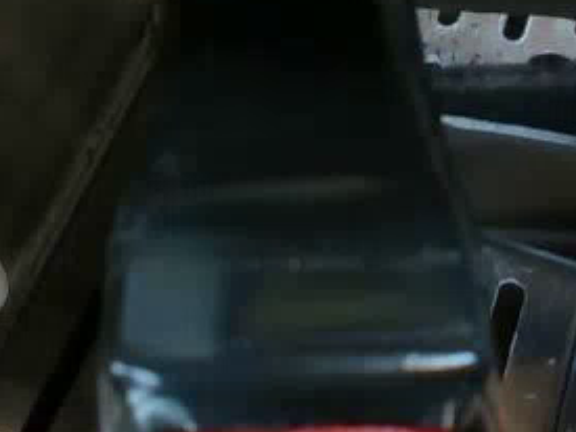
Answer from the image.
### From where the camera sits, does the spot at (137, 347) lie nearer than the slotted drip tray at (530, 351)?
yes

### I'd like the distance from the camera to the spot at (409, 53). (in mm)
94

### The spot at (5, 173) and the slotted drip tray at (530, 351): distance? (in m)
0.108

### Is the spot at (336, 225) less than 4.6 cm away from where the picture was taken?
no

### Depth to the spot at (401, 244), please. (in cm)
8.1

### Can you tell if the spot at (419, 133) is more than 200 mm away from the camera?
no

